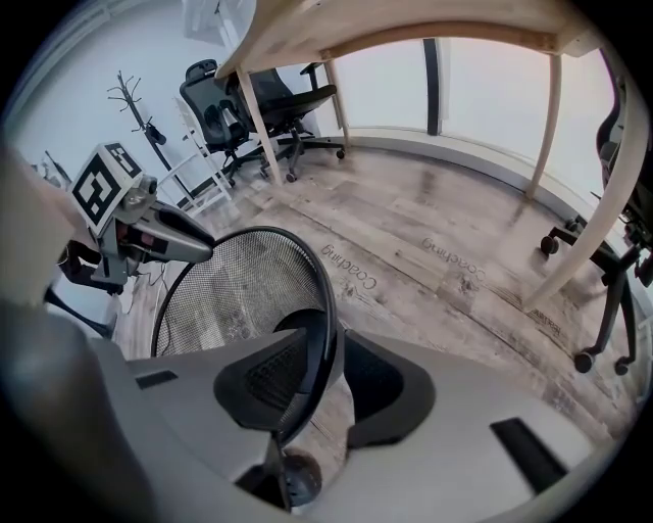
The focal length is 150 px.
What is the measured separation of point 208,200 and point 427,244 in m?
1.495

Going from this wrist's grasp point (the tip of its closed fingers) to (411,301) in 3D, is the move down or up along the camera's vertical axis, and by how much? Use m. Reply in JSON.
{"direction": "down", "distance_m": 0.050}

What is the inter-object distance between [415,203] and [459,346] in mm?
483

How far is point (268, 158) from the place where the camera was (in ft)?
2.584

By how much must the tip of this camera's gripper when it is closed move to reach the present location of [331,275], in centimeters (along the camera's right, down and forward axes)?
(1.9, -0.5, 32.0)

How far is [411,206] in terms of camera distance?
51.3cm

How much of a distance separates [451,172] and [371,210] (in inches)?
21.31

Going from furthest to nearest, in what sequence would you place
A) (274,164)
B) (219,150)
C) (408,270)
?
1. (219,150)
2. (274,164)
3. (408,270)

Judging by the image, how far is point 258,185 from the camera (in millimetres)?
1046

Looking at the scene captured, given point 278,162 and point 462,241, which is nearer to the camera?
point 462,241

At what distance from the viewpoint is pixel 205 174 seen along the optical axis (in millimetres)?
1549

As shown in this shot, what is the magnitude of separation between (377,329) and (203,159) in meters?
1.343

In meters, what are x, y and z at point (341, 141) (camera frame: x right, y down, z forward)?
(0.126, -1.001, 1.143)

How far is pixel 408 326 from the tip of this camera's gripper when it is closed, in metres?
0.287

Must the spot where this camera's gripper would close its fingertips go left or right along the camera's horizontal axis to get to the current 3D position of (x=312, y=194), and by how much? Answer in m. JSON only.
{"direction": "left", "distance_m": 0.062}

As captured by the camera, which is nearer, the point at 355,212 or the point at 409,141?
the point at 355,212

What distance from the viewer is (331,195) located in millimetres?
680

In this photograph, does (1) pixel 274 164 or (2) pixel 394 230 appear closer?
(2) pixel 394 230

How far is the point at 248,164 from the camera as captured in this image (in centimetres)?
166.1

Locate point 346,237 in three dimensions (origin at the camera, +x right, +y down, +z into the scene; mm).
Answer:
(65, -67, 499)

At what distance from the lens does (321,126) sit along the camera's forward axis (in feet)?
4.041

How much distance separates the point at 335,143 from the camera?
0.895 m

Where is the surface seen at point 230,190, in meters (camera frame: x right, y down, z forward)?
(-0.879, -0.613, 1.210)

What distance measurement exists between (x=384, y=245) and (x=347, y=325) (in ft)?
0.824

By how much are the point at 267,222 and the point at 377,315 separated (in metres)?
0.603

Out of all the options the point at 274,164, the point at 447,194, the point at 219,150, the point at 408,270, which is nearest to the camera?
the point at 408,270

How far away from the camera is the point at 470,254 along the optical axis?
0.346m
